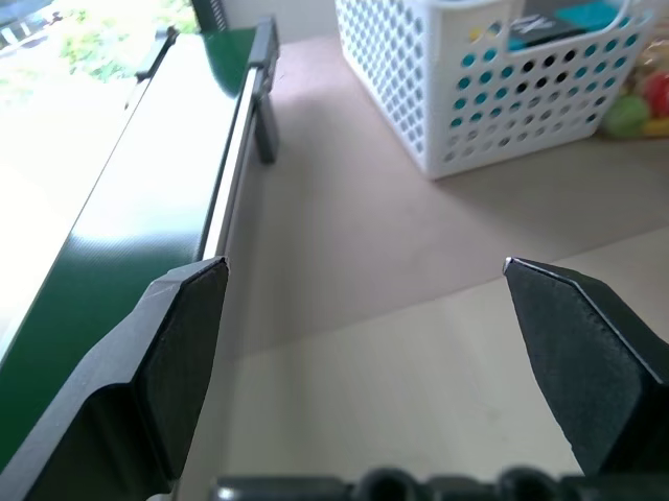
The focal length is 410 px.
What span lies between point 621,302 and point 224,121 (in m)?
0.257

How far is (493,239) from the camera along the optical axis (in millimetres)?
275

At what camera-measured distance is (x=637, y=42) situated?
0.867 feet

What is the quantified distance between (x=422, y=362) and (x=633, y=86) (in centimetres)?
27.6

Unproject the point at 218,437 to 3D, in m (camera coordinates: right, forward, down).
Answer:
(-0.058, 0.211, 0.096)

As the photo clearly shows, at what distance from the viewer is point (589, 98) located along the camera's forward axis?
29.2 centimetres

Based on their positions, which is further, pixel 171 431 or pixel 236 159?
pixel 236 159

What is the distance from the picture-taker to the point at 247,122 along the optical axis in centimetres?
27.7

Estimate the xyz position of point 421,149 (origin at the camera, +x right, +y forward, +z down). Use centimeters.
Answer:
(6.9, 31.4, -7.8)

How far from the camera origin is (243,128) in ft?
0.879

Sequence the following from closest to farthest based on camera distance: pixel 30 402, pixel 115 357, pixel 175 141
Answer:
pixel 115 357, pixel 30 402, pixel 175 141

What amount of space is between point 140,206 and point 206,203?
0.039m

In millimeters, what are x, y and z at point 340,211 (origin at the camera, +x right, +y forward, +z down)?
(6, 307, -30)

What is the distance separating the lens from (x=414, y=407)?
0.696 ft

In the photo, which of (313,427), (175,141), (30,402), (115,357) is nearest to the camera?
(115,357)

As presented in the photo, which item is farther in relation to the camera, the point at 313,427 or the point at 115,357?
the point at 313,427

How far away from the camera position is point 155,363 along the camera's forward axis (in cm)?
6.3

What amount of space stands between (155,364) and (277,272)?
0.214 meters

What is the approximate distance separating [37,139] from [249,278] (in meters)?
0.316

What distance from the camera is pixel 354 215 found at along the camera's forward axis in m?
0.303

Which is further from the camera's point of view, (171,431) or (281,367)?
(281,367)

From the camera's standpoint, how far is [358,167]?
33.5 centimetres

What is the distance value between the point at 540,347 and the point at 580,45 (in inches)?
9.71
